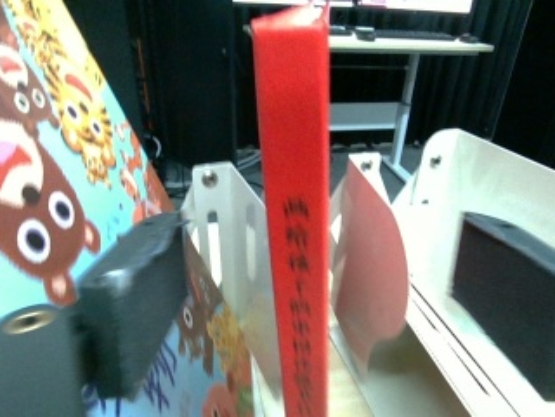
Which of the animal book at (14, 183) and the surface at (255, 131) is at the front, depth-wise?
The animal book at (14, 183)
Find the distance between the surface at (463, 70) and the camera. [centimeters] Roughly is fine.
232 centimeters
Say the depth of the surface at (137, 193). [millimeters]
184 millimeters
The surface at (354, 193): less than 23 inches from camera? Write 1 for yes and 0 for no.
1
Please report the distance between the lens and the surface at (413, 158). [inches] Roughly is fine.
92 inches
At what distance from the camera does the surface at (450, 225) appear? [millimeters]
272 millimeters
